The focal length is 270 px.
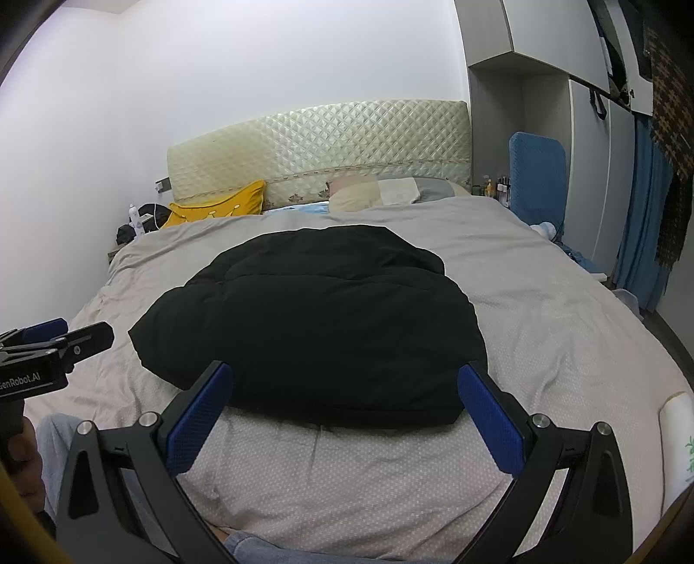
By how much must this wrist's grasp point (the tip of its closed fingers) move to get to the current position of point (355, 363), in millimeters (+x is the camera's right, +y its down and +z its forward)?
(11, 44, 143)

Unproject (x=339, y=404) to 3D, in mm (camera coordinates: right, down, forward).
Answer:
(-6, 125, 266)

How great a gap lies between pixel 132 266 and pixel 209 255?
0.423m

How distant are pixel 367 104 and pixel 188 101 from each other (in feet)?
3.491

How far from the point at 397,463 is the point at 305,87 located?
1.545m

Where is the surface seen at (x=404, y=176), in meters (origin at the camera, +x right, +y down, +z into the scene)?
(0.300, -0.554, 1.238)

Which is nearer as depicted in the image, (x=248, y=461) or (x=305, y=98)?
(x=248, y=461)

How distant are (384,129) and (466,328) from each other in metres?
1.201

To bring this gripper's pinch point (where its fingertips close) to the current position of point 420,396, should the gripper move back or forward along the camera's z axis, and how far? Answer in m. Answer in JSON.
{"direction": "forward", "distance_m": 0.126}

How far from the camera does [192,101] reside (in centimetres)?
110.9

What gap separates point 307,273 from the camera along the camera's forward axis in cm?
34.6

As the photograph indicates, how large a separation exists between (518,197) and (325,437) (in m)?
1.137

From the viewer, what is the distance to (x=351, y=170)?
50.47 inches

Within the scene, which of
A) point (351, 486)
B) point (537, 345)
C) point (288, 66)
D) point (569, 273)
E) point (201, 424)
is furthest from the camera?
point (288, 66)

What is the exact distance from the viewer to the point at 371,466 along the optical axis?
0.255 metres

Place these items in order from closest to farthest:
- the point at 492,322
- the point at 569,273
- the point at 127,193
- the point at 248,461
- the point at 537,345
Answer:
the point at 248,461
the point at 537,345
the point at 492,322
the point at 569,273
the point at 127,193

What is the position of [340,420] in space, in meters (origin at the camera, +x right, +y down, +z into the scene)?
(-0.004, 0.150, 0.275)

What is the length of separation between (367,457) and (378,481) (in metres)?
0.034

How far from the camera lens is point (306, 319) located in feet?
0.959

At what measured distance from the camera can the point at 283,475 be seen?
0.248 metres

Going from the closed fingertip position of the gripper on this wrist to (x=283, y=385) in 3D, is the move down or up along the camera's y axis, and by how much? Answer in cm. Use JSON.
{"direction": "down", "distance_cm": 7.1}

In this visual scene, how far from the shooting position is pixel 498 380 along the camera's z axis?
0.323 metres

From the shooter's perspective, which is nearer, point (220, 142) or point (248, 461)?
point (248, 461)

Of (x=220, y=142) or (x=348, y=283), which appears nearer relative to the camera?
(x=348, y=283)

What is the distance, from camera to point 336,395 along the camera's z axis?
0.264 m

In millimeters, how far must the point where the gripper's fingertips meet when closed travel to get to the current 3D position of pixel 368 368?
151

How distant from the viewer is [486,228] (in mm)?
765
